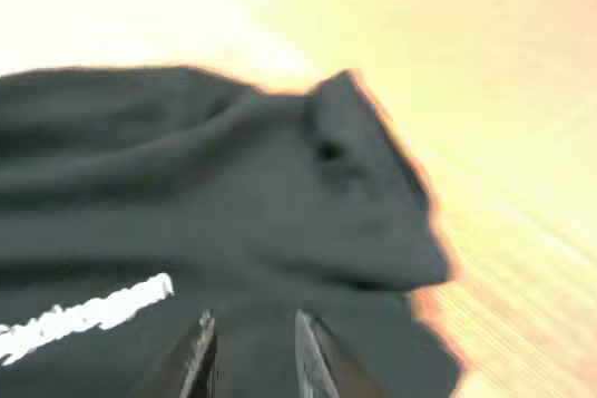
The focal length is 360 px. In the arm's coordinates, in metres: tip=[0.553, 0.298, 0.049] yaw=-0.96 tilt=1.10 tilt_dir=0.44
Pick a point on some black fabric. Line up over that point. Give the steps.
Black fabric: pixel (104, 178)
Where the gripper would land: (221, 367)
Error right in the picture ≈ -0.060 m
Error up in the picture ≈ 0.073 m
Picture right, in the arm's axes = (cos(yaw), sin(yaw)) = (cos(-0.96), sin(-0.96)) = (0.574, -0.819)
Picture up, in the arm's axes = (-sin(yaw), cos(yaw)) = (0.819, 0.574)
Move = error right × picture right + error up × picture up = -0.060 × (0.574, -0.819) + 0.073 × (0.819, 0.574) = (0.025, 0.091) m
New position = tip + move = (0.553, 0.298) + (0.025, 0.091) = (0.578, 0.389) m
Length of the move = √(0.025² + 0.091²) = 0.094 m
Lined up before the move (within 0.02 m)? 0.094 ≥ 0.02, so no
